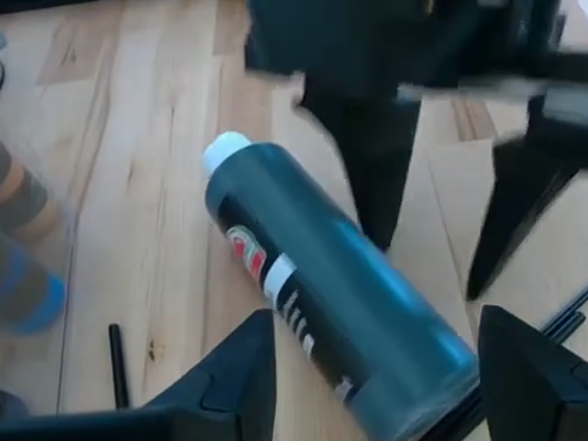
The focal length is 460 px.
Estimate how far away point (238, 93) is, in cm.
30.0
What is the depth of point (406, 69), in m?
0.105
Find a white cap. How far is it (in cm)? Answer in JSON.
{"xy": [231, 142], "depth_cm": 21.5}
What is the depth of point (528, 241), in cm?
22.1
